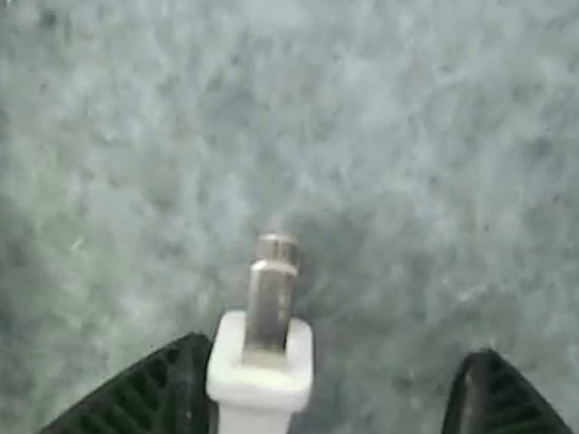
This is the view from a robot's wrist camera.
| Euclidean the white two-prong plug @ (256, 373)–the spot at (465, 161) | 0.050 meters |
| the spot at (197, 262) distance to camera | 0.121 meters |
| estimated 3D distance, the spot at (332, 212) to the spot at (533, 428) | 0.045 meters |
